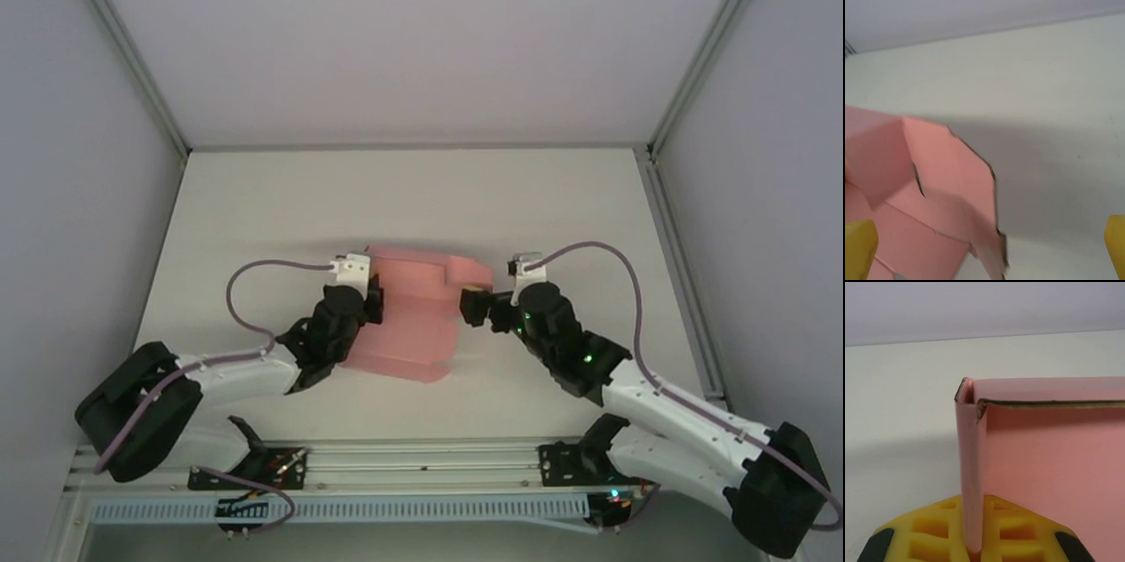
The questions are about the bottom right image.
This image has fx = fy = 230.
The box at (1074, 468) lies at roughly 4.6 inches from the camera.
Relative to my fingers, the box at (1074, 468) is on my right.
